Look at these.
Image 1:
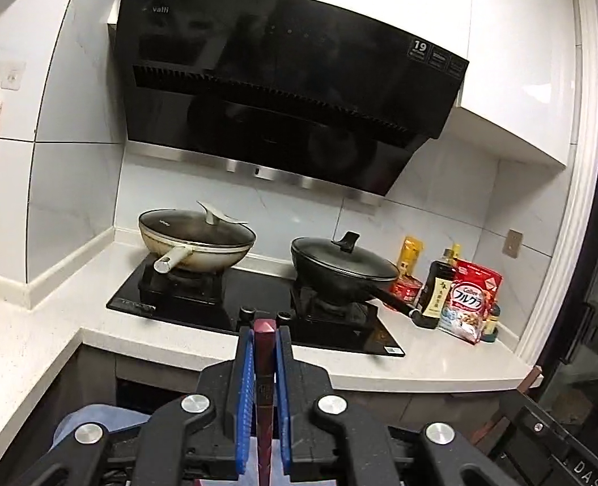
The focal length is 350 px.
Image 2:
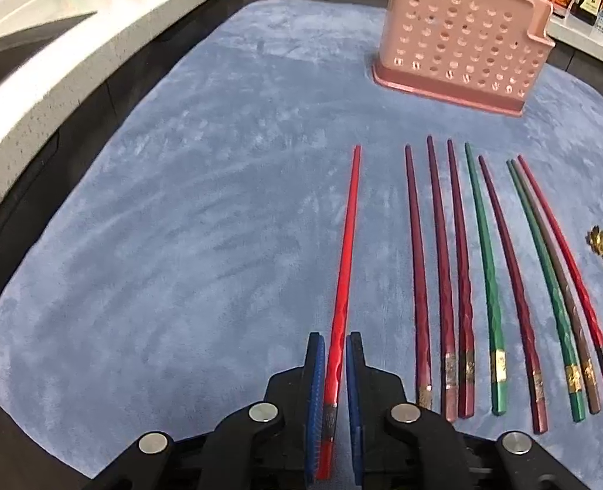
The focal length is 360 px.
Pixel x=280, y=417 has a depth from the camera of eight centimetres.
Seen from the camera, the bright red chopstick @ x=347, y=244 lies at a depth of twenty-three centimetres.
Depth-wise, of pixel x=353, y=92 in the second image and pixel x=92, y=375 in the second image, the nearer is pixel x=92, y=375 in the second image.
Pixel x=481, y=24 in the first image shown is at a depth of seventy-six centimetres.
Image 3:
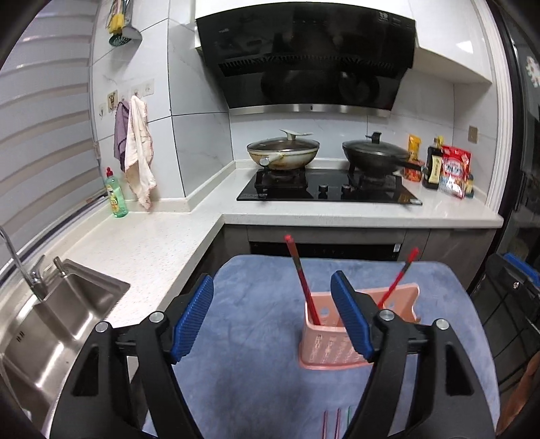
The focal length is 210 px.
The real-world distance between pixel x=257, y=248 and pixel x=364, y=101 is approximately eighty-nine centimetres.
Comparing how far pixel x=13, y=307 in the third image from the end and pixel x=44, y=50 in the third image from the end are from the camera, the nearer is pixel x=44, y=50 in the third image from the end.
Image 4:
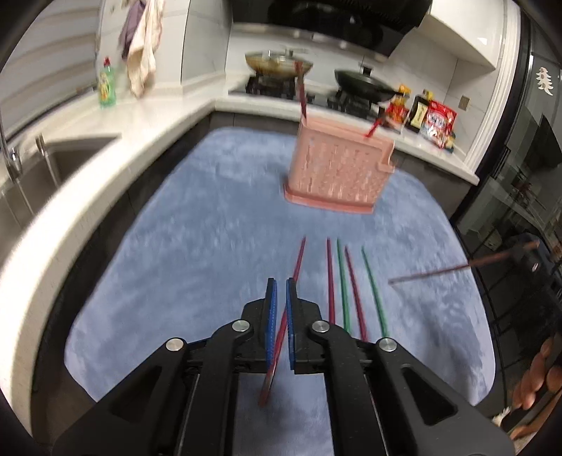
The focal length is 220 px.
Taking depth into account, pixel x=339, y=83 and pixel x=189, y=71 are sixty-seven centimetres apart.
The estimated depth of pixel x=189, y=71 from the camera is sixty-three centimetres.
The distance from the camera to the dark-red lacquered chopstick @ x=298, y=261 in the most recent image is thirty centimetres.
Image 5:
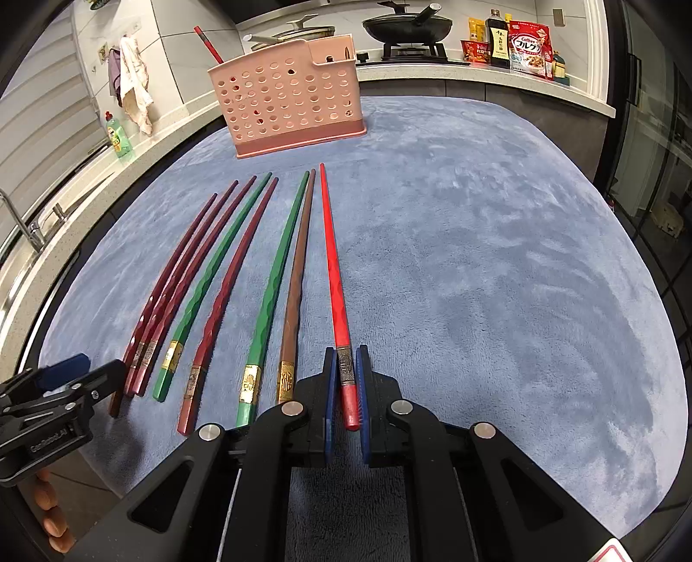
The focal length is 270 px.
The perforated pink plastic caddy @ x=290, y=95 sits twenty-six centimetres from the camera.
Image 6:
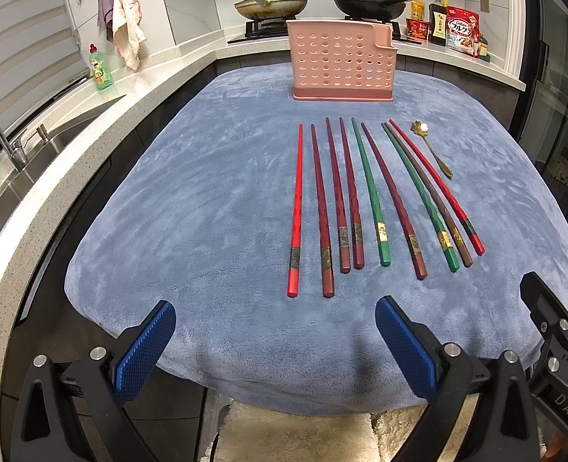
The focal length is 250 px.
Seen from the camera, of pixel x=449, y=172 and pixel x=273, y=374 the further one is pixel x=449, y=172.
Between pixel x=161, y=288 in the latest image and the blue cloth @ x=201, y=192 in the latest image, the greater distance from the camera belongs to the blue cloth @ x=201, y=192 in the latest image.
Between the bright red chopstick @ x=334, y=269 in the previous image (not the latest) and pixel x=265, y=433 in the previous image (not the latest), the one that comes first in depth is pixel x=265, y=433 in the previous image (not the latest).
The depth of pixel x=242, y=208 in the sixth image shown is twenty-three centimetres.
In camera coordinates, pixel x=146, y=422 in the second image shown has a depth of sixteen centimetres.
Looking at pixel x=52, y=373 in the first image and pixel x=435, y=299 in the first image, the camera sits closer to pixel x=52, y=373 in the first image.
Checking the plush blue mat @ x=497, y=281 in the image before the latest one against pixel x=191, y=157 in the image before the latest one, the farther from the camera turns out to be pixel x=191, y=157 in the image before the latest one.
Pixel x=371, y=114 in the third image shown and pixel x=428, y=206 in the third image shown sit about fifty-eight centimetres from each other.
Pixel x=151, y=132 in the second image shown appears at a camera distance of twenty-nine centimetres.
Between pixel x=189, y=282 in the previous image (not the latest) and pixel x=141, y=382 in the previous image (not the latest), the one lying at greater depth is pixel x=189, y=282 in the previous image (not the latest).
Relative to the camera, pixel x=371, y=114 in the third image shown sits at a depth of ninety-two centimetres.
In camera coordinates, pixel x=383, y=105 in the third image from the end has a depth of one hundred eleven centimetres.
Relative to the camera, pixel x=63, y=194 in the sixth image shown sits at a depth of twenty-three centimetres.
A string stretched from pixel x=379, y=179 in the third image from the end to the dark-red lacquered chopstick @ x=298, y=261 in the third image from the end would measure twenty-one centimetres.
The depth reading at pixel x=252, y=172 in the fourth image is forty-three centimetres.
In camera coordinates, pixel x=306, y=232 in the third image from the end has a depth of thirty-four centimetres.
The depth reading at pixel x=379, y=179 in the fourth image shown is thirty-six centimetres.
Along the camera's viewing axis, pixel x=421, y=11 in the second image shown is twenty-eight centimetres out.
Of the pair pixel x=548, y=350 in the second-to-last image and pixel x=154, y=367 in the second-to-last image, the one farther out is pixel x=154, y=367 in the second-to-last image.
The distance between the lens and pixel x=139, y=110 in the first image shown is ninety-two centimetres.
